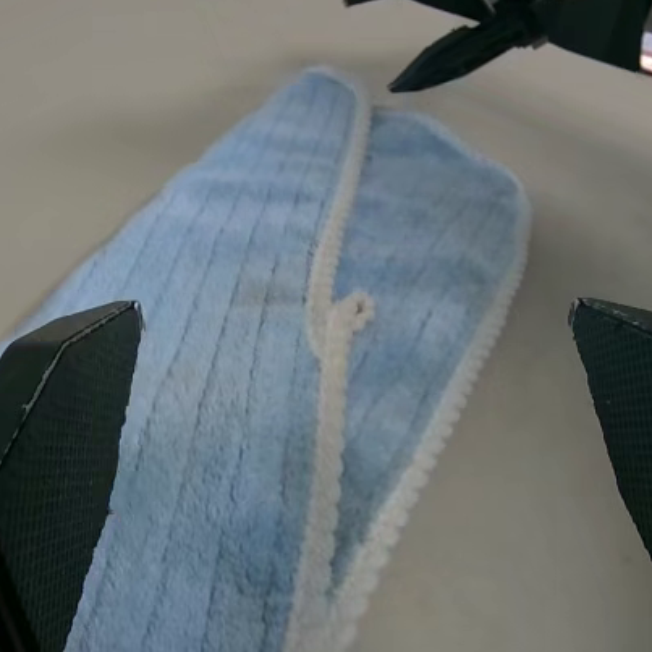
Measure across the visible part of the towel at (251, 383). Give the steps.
Real size ≈ 12.9 cm
Edge pixels: (58, 291), (430, 469)
Size in pixels = sqrt((430 - 58)^2 + (469 - 291)^2) = 412 px
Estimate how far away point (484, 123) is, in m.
0.399
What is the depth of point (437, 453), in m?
0.187
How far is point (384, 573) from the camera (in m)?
0.157
